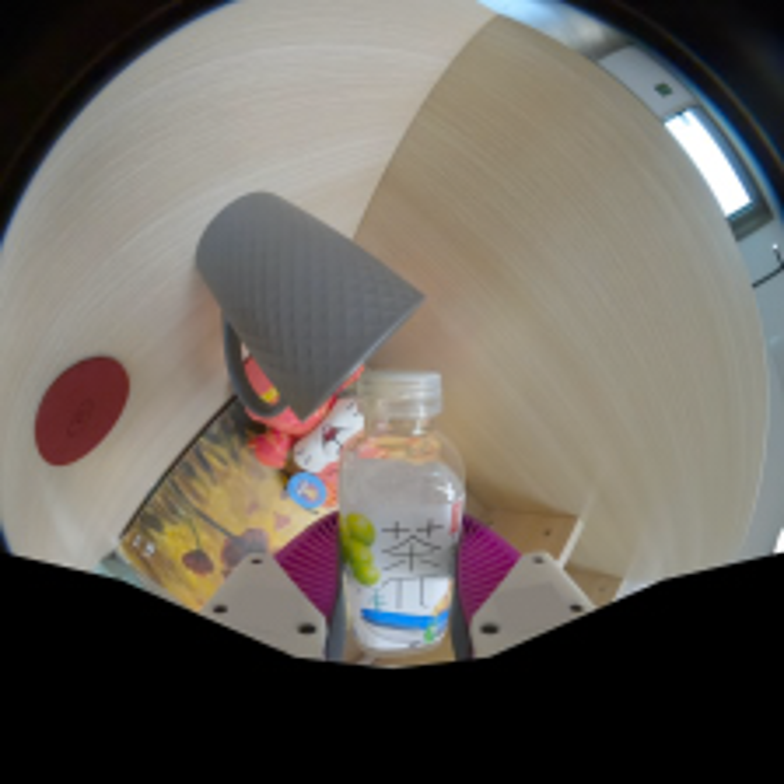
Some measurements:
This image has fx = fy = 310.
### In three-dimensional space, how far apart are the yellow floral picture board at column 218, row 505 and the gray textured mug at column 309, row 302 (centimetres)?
about 36.1 cm

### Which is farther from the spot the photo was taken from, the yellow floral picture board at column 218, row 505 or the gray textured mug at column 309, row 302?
the yellow floral picture board

